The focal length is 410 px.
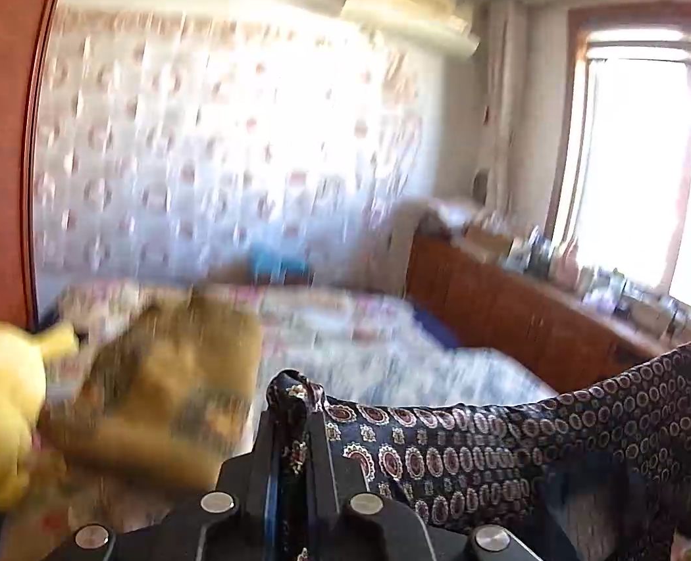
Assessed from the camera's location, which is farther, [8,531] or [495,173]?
[495,173]

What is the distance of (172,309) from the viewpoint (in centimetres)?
50.2

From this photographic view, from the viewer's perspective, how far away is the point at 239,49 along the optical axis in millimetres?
1900

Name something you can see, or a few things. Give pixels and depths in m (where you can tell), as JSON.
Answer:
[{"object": "patterned garment", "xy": [534, 450]}, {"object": "folded olive-gold textile", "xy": [165, 404], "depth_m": 0.347}]

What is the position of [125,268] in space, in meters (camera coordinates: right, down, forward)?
(-1.193, -0.092, 1.999)

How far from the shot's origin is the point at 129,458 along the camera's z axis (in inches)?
10.92

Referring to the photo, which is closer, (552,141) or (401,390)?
(401,390)

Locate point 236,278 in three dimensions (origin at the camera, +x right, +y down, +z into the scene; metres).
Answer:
(-0.616, -0.016, 2.263)

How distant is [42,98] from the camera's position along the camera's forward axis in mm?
1549

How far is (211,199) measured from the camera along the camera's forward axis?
6.858ft

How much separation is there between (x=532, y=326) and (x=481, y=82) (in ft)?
5.769

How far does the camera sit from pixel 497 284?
6.454ft

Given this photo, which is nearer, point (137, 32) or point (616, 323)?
point (616, 323)

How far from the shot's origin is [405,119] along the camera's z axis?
93.35 inches

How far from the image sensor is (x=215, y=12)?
1.785 m

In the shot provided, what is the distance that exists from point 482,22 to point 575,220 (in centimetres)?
142.5

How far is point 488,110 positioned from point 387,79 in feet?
2.264

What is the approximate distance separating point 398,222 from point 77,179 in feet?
6.215
